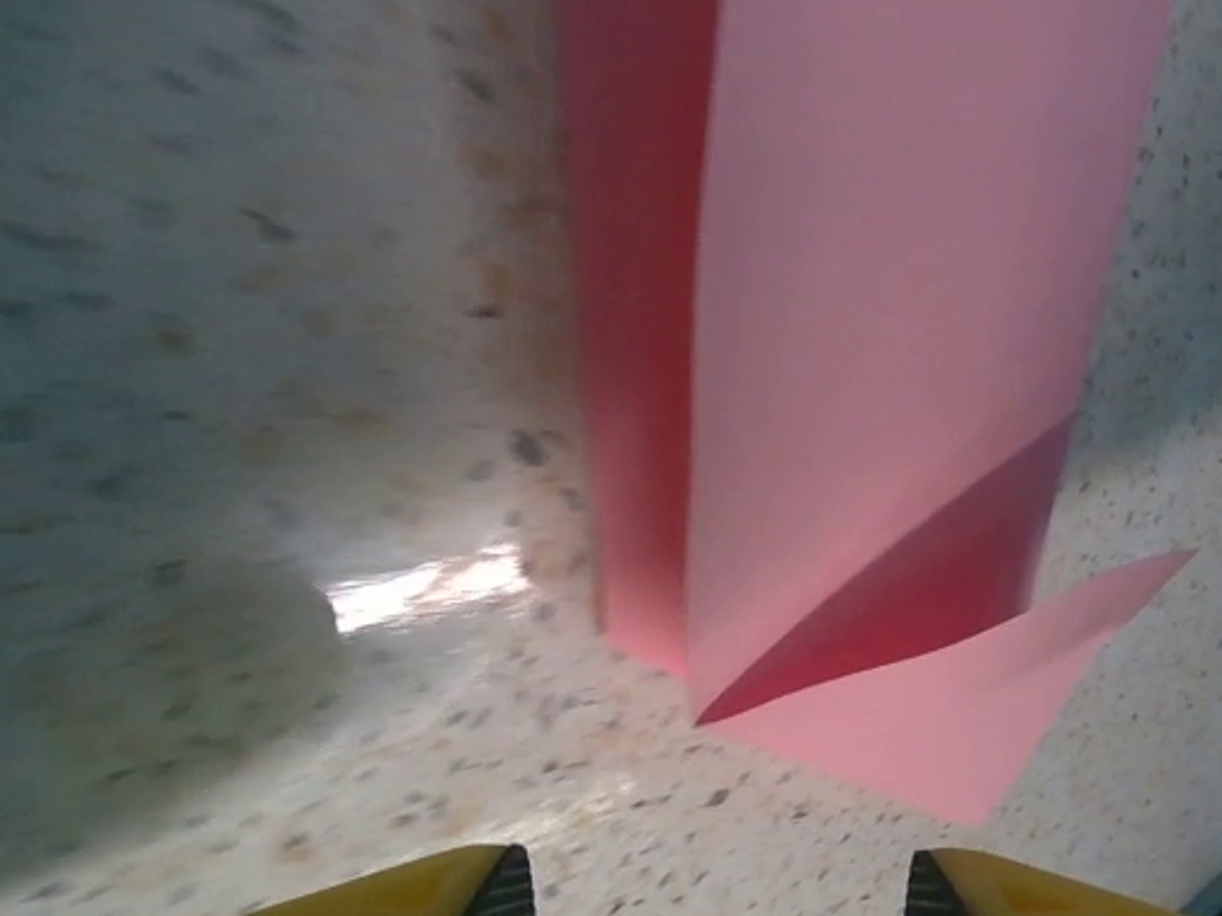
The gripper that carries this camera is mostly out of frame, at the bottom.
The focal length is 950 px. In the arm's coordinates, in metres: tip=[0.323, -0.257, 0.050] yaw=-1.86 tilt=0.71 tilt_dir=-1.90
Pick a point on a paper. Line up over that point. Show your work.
Paper: at (902, 193)
Going straight down, the gripper lands at: (522, 707)
Error right in the picture ≈ 0.062 m
Error up in the picture ≈ 0.055 m
Picture right, in the arm's axes = (cos(yaw), sin(yaw)) = (cos(-1.86), sin(-1.86)) = (-0.285, -0.958)
Picture up, in the arm's axes = (-sin(yaw), cos(yaw)) = (0.958, -0.285)
Move = error right * picture right + error up * picture up = 0.062 * (-0.285, -0.958) + 0.055 * (0.958, -0.285) = (0.035, -0.075) m
Goal = tip + move = (0.323, -0.257) + (0.035, -0.075) = (0.358, -0.332) m
Length of the move = sqrt(0.035^2 + (-0.075)^2) = 0.083 m
Lined up before moving (within 0.02 m)? 0.083 >= 0.02, so no
